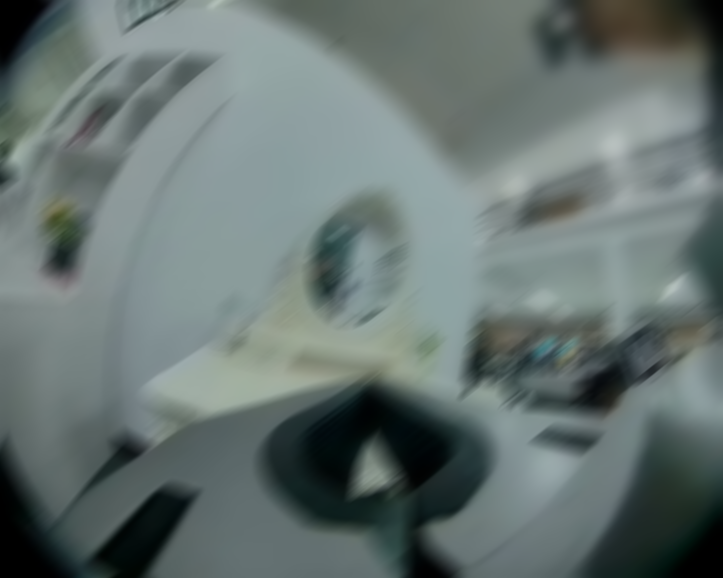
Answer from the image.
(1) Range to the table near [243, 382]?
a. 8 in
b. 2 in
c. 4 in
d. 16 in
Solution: d
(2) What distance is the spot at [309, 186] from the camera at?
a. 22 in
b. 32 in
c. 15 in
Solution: b
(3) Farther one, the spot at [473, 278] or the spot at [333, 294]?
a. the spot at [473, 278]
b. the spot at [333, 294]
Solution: a
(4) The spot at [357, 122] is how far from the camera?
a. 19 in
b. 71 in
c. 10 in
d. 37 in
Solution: d
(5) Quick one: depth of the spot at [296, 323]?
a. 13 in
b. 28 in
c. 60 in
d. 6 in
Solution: b
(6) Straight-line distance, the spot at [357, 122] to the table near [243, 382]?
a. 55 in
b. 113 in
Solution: a
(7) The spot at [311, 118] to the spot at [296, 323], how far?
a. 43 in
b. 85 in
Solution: a
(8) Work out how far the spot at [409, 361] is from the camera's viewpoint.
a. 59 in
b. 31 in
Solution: b
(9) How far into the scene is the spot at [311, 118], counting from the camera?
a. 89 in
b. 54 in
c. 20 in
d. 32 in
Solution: d
